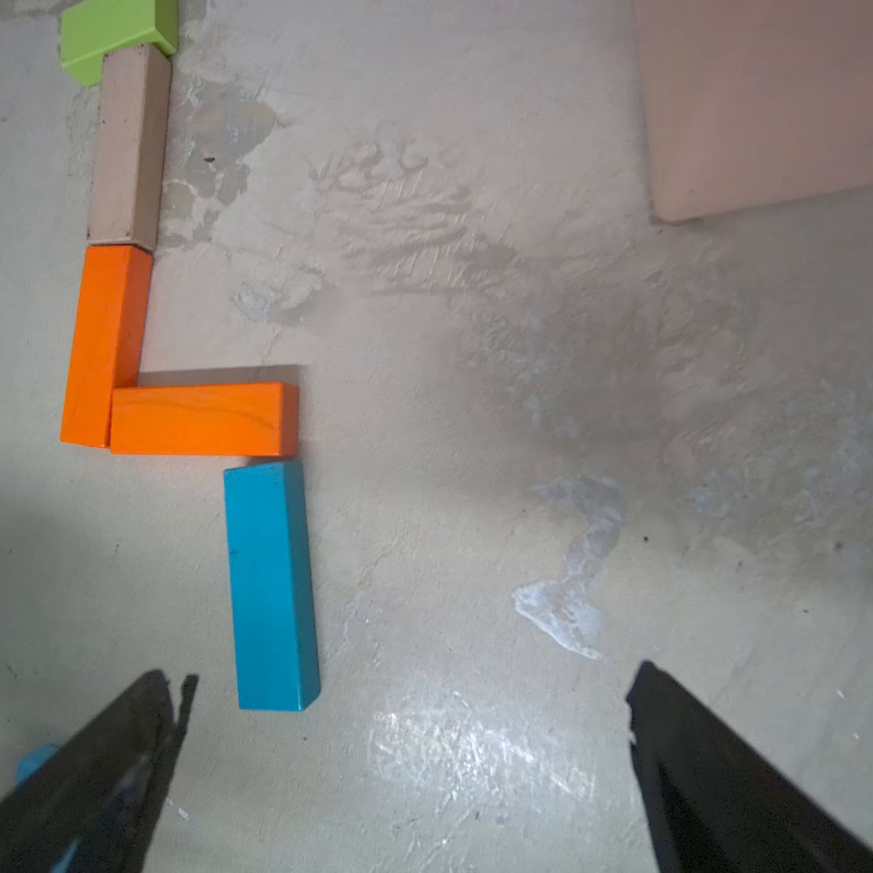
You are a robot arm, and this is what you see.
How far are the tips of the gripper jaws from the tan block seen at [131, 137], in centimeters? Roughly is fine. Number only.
27
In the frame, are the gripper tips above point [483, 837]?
yes
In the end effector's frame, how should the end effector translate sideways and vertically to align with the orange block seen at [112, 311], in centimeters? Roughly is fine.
14 left, then 3 up
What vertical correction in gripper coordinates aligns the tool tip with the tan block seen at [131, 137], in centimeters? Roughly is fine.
10 up
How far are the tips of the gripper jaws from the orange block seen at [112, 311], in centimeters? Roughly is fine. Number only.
22
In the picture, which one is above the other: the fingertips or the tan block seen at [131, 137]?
the tan block seen at [131, 137]
